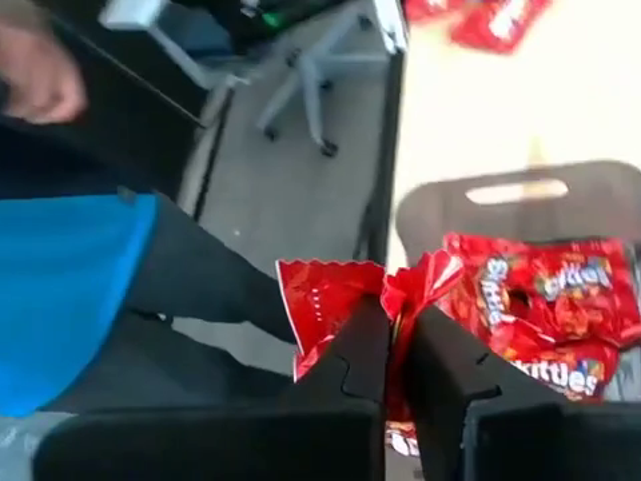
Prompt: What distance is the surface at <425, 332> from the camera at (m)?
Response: 0.082

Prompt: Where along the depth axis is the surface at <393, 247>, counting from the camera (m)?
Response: 0.356

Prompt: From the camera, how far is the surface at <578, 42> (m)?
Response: 0.323

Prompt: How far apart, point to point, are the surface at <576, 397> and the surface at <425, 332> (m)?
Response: 0.197

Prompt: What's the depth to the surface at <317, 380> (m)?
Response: 0.065

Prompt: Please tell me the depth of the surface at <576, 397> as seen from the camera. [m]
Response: 0.223

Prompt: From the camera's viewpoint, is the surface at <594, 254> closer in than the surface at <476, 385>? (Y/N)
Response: N

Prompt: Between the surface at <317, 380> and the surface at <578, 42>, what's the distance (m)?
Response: 0.375

